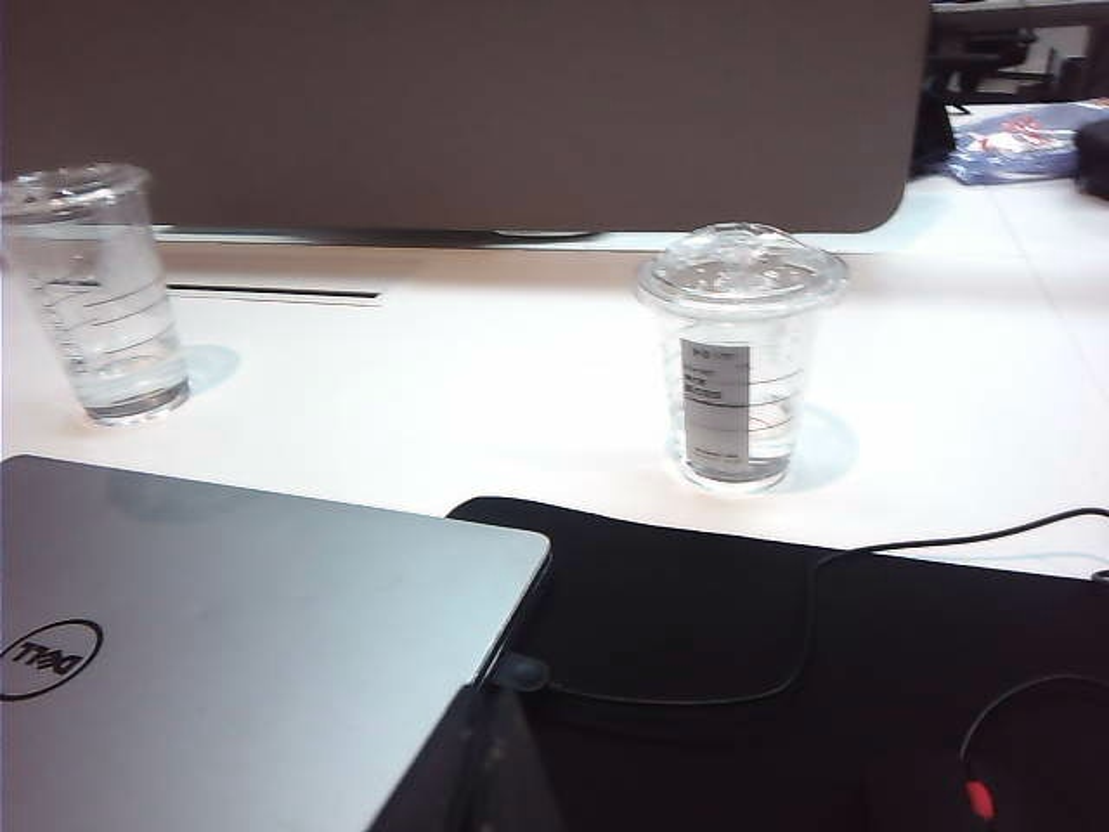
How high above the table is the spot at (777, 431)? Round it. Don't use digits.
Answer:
Four centimetres
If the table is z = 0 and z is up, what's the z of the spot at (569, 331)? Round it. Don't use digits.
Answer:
Zero centimetres
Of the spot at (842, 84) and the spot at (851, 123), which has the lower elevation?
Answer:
The spot at (851, 123)
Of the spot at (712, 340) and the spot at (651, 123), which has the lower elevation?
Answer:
The spot at (712, 340)
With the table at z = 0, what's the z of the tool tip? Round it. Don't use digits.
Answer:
Fifteen centimetres
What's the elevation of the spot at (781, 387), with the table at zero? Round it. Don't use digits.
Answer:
Six centimetres
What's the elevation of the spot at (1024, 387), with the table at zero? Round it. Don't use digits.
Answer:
Zero centimetres
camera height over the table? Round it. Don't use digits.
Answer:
Twenty-three centimetres
